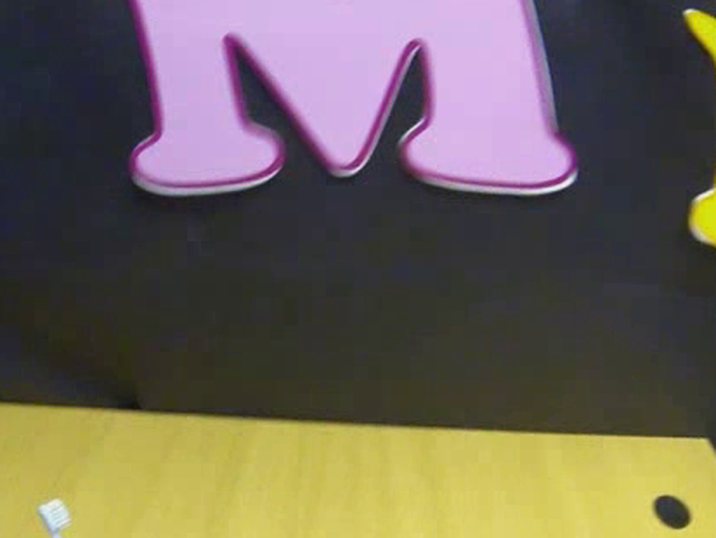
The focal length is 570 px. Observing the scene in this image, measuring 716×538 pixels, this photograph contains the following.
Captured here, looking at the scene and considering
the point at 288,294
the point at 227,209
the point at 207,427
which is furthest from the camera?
the point at 207,427

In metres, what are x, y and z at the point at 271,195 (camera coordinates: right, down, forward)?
(-0.066, -0.066, 0.447)

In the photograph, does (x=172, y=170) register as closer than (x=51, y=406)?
Yes

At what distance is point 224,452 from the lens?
55.6 cm

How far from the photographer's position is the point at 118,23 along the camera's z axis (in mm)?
358

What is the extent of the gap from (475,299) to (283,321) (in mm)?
185

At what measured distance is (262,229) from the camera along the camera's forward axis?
463 millimetres

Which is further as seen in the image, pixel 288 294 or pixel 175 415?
pixel 175 415

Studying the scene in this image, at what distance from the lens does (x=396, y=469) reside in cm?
55.1

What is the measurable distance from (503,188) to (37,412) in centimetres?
62.2

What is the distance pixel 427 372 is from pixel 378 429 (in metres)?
0.110

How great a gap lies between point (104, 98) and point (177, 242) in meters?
0.152

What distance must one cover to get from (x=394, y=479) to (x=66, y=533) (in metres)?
0.336

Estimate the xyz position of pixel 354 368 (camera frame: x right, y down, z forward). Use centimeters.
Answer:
(-0.3, 11.1, 55.9)

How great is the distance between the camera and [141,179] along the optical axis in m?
0.424

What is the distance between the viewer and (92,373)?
0.547m

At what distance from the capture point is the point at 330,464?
55.2 cm

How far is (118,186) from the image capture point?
42.4 centimetres

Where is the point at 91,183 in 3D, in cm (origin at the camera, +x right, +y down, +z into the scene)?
(-20.8, -8.7, 41.8)

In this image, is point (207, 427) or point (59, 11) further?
point (207, 427)

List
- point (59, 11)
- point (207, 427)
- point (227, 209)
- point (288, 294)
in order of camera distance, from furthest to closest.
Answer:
1. point (207, 427)
2. point (288, 294)
3. point (227, 209)
4. point (59, 11)

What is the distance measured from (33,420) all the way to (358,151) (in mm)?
536

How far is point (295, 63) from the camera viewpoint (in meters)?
0.396
